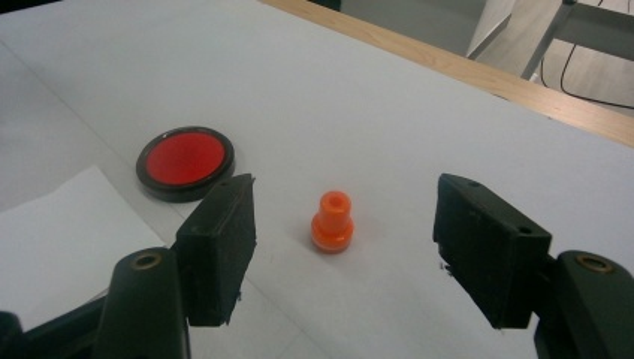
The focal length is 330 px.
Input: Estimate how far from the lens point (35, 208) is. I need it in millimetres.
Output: Approximately 215 millimetres.
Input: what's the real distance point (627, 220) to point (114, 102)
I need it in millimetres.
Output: About 426 millimetres.
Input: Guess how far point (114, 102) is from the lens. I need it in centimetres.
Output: 30.0 centimetres, roughly.
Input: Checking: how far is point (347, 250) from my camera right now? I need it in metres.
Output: Depth: 0.205 metres.
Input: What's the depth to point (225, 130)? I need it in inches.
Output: It's 11.0 inches away.
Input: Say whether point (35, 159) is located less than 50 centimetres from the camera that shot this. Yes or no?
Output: Yes
